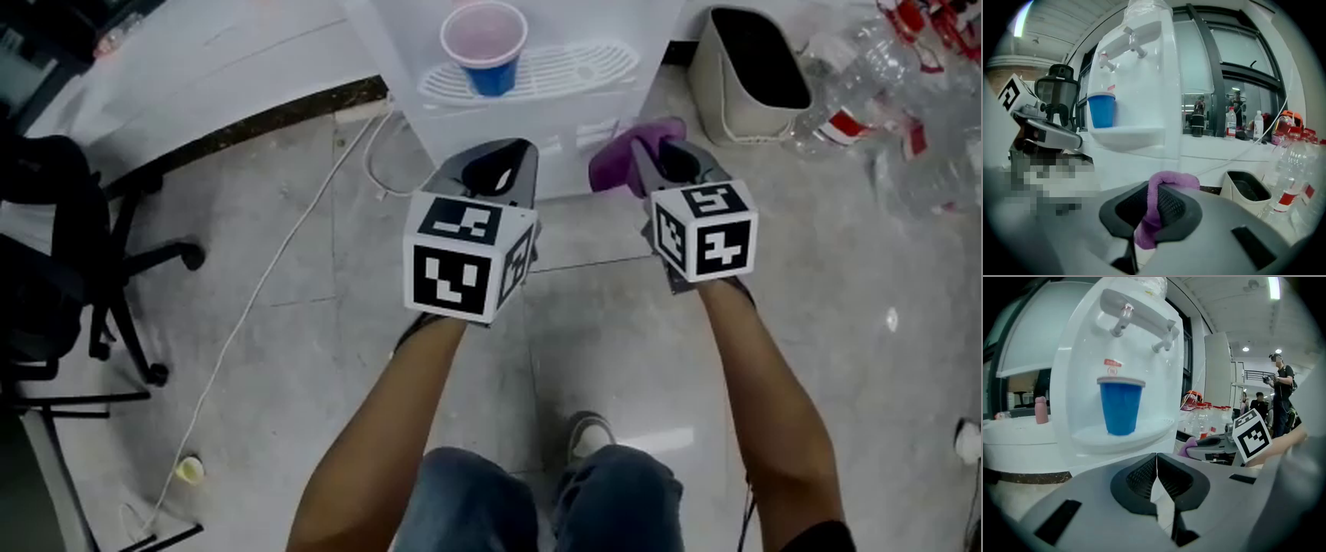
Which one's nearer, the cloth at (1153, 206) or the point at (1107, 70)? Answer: the cloth at (1153, 206)
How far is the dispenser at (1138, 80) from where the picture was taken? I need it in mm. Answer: 167 millimeters
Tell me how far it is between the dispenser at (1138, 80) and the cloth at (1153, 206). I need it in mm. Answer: 247 millimeters
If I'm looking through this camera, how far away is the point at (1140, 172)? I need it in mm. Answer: 169 millimeters
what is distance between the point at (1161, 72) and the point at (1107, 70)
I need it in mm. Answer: 203 millimeters
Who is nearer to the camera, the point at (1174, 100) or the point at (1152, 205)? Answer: the point at (1152, 205)
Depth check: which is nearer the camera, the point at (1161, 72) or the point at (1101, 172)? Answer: the point at (1161, 72)
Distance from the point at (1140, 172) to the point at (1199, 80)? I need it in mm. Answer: 892 millimeters
